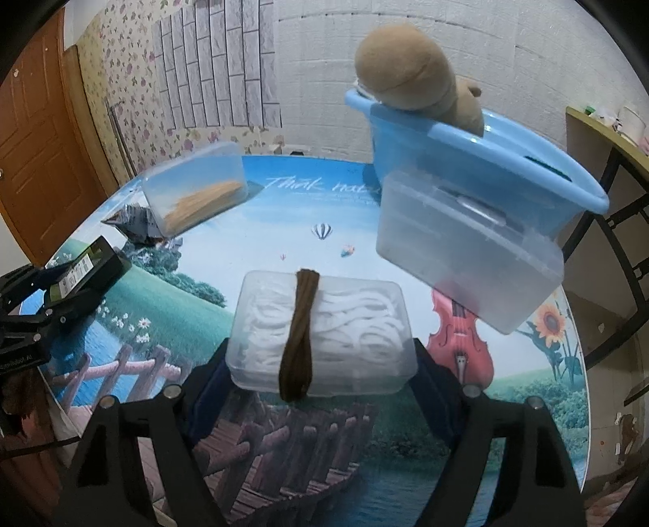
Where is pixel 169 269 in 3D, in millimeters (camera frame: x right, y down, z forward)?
(-116, -3, 164)

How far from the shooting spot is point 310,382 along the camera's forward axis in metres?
0.089

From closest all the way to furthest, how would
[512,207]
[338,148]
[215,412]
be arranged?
[215,412]
[512,207]
[338,148]

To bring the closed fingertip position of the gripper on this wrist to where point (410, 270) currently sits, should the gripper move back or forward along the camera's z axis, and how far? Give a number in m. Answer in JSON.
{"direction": "forward", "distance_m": 0.028}

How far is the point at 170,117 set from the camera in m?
0.834

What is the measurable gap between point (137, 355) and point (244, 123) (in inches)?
36.08

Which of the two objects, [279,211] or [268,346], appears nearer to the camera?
[268,346]

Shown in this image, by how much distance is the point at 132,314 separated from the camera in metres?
0.136

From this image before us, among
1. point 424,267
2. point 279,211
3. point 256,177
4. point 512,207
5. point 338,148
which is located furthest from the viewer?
point 338,148

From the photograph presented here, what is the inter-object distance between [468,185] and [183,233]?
0.718 feet

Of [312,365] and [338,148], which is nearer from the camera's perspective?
[312,365]

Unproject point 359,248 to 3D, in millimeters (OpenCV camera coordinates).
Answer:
(27, -18, 176)

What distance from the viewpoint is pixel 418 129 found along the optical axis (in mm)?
102

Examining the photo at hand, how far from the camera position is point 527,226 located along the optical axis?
3.94 inches

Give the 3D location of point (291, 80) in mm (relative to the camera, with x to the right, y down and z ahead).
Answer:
(-94, -603, 607)

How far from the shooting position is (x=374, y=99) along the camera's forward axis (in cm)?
16.5

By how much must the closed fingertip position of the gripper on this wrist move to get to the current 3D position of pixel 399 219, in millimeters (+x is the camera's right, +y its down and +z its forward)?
(44, -67, 9)

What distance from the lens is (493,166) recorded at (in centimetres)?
9.2

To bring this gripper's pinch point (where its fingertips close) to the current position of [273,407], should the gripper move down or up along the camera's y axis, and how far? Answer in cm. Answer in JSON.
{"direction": "down", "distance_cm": 2.7}

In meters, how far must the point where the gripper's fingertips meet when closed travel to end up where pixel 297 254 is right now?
0.068

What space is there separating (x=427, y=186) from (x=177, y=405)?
151 millimetres

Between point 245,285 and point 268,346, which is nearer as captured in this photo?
point 268,346

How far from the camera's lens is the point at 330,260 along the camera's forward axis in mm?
168

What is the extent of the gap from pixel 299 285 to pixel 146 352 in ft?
0.347

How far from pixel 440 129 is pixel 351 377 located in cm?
11.7

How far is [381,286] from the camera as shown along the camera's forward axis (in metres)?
0.119

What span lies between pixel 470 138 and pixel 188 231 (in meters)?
0.218
